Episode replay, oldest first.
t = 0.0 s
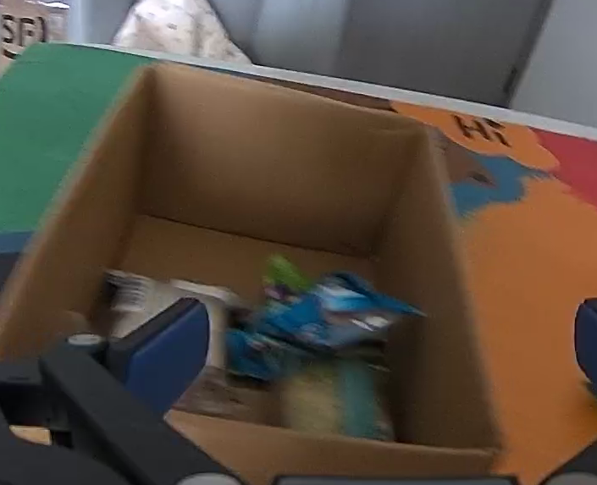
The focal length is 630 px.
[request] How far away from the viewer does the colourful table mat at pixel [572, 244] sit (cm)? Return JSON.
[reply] {"result_cm": 45.9}
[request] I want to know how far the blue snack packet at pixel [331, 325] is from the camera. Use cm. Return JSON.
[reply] {"result_cm": 26.4}
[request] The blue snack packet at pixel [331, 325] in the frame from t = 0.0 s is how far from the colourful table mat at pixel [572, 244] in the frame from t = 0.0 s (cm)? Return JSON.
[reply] {"result_cm": 27.9}
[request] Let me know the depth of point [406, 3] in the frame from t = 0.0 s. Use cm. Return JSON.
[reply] {"result_cm": 194.5}
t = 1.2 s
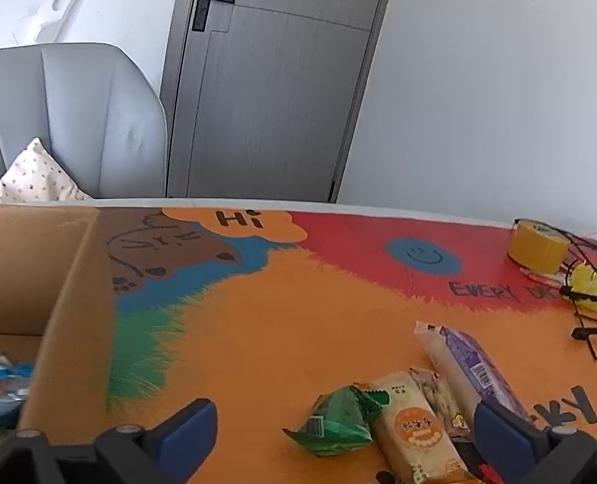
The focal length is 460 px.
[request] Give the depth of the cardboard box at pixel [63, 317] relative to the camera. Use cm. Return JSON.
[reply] {"result_cm": 17.1}
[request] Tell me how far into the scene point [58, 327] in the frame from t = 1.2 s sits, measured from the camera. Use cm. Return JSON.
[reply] {"result_cm": 16.3}
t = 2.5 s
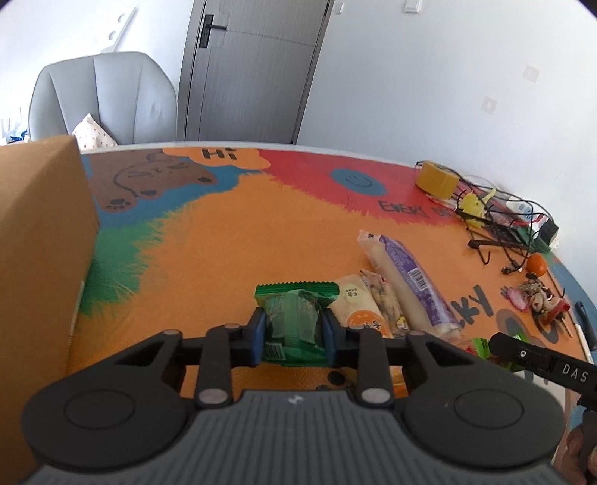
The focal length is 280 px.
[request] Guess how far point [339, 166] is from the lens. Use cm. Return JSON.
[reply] {"result_cm": 46.3}
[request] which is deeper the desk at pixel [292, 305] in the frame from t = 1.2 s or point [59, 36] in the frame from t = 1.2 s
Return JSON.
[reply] {"result": "point [59, 36] in the frame from t = 1.2 s"}
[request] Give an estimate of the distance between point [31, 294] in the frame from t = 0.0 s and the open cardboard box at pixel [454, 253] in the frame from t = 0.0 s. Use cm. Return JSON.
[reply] {"result_cm": 16.2}
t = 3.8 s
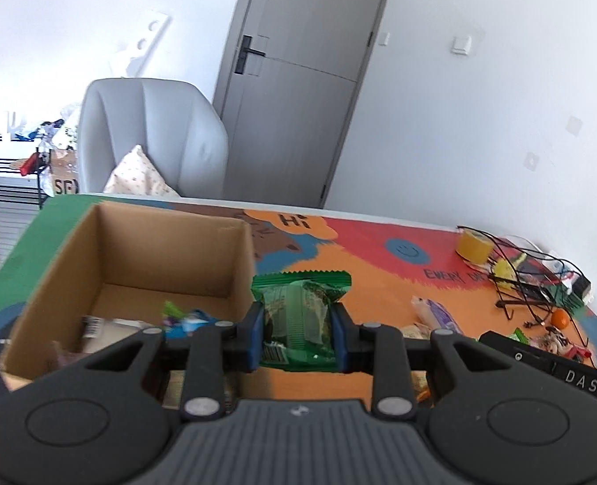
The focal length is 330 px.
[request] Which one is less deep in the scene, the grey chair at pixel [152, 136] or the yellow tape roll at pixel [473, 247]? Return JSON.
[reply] {"result": "yellow tape roll"}
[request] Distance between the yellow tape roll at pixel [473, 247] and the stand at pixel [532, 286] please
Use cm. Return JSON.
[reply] {"result_cm": 17.1}
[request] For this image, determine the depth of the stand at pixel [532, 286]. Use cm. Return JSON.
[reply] {"result_cm": 58.6}
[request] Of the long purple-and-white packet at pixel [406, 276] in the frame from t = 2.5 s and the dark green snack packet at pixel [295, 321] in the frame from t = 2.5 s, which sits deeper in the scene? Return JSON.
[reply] {"result": "long purple-and-white packet"}
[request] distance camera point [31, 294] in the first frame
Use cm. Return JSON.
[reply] {"result_cm": 19.4}
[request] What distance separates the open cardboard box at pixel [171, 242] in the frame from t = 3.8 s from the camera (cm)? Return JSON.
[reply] {"result_cm": 30.7}
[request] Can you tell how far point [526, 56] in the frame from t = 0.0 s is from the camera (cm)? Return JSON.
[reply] {"result_cm": 207.5}
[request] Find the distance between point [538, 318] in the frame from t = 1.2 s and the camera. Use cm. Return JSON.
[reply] {"result_cm": 45.2}
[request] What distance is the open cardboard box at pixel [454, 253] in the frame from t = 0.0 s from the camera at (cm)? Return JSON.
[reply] {"result_cm": 25.2}
